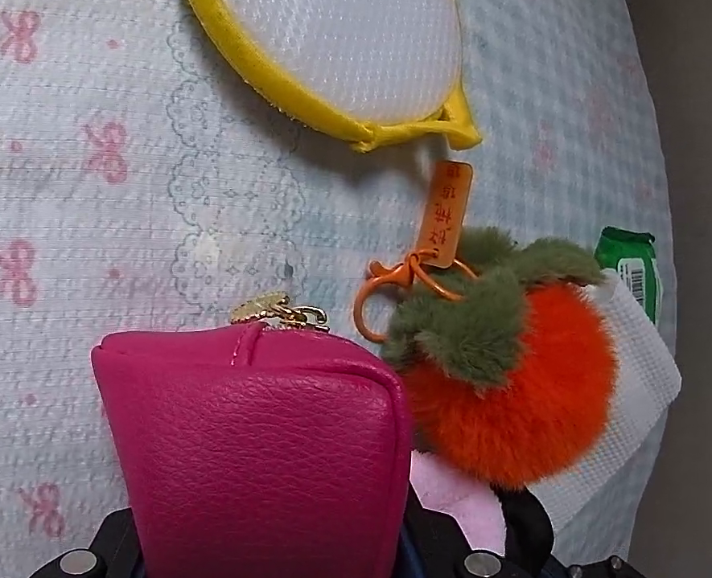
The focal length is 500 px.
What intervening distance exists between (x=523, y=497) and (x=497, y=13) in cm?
21.5

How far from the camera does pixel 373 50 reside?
13.8 cm

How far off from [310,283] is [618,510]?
0.352m

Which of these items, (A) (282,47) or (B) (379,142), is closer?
(A) (282,47)

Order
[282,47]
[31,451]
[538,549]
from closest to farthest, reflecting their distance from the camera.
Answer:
1. [31,451]
2. [282,47]
3. [538,549]

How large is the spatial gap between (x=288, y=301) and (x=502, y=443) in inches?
2.90

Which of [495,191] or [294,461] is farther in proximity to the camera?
[495,191]

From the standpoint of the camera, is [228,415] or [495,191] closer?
[228,415]

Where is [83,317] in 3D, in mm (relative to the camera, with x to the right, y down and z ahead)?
(-64, 6, 105)

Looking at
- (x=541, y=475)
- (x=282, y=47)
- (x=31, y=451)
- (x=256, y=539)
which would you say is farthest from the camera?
(x=541, y=475)

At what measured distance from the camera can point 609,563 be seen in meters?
0.190

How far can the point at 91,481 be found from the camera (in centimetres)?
10.5

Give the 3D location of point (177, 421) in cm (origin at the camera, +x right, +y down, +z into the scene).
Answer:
(-2.9, 2.1, 7.5)

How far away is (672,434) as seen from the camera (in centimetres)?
48.2

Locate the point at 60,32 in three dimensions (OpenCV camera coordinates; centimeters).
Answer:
(-6.9, -6.7, 9.5)

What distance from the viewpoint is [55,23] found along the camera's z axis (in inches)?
3.71

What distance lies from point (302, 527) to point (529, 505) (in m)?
0.138

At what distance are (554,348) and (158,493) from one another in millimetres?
108

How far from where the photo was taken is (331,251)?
0.148 metres

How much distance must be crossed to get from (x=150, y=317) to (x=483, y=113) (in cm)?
15.2

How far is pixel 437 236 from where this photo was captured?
171 mm

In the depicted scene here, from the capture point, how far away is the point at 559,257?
147mm

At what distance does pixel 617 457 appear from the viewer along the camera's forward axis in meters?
0.241
